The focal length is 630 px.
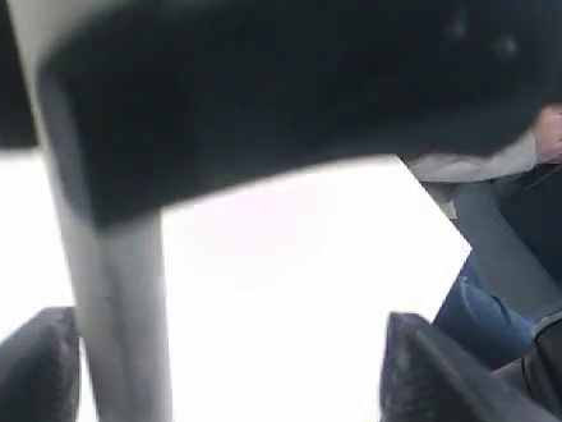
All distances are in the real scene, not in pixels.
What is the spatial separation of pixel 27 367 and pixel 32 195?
32.3cm

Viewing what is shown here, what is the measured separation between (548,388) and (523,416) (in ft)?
1.429

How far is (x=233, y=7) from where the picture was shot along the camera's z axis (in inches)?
2.84

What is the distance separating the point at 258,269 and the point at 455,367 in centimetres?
43.0

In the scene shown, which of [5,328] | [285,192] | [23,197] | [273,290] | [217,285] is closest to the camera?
[5,328]

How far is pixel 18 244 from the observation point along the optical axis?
360 millimetres

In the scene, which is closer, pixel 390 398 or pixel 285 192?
pixel 390 398

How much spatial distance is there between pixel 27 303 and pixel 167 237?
13.5 cm

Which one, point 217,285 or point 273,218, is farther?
point 273,218

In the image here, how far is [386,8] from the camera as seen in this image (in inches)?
2.98

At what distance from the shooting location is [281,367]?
473 millimetres

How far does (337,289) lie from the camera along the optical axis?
1.955ft

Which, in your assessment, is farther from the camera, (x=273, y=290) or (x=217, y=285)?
(x=273, y=290)

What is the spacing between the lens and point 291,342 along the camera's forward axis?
49.9 centimetres

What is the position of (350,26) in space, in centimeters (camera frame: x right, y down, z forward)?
(0.8, -2.2, 7.6)

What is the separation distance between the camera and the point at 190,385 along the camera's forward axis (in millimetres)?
399

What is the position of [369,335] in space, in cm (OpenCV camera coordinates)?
(8.1, 11.4, 59.0)

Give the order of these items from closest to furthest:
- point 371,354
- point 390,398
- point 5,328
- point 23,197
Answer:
point 390,398
point 5,328
point 23,197
point 371,354

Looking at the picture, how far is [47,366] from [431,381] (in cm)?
5.9

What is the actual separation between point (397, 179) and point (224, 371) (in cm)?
52.2

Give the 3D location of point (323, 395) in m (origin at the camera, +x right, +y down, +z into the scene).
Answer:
(0.032, 0.140, 0.491)

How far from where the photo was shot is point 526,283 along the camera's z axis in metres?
3.364

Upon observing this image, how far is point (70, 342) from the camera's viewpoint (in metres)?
0.110
